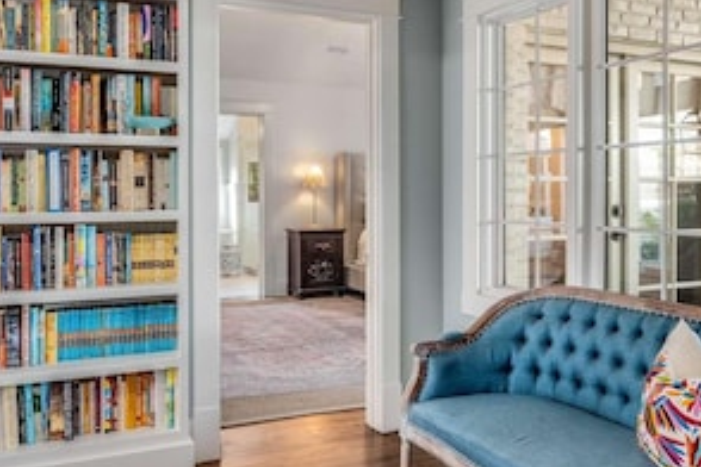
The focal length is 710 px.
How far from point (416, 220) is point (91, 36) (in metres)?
1.84

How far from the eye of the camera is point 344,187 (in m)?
8.32

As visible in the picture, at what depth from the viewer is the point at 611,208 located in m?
2.96

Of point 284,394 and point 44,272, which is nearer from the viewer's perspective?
point 44,272

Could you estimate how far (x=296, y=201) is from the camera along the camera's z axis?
8154mm

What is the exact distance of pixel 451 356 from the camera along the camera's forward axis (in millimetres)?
2805

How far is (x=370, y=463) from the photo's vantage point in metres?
3.28

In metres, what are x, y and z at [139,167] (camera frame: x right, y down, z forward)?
(-0.87, -0.27, 2.85)

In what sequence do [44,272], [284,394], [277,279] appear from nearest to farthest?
[44,272], [284,394], [277,279]

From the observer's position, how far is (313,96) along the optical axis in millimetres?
8160

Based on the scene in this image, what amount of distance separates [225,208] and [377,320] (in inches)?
214

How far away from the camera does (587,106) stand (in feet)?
9.72

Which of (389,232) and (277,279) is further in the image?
(277,279)

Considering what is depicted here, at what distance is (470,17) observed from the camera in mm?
3517

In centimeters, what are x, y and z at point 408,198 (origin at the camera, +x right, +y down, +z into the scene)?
(29, -19, 371)

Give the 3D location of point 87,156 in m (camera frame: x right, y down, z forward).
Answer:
(-1.05, -0.31, 2.74)

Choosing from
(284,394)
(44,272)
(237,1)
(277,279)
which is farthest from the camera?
(277,279)

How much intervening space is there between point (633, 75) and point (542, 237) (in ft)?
2.75

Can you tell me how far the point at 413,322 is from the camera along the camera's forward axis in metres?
3.73

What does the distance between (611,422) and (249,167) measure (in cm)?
642

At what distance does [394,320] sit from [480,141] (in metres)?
1.00

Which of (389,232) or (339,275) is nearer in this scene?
(389,232)

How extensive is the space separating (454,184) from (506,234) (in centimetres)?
39
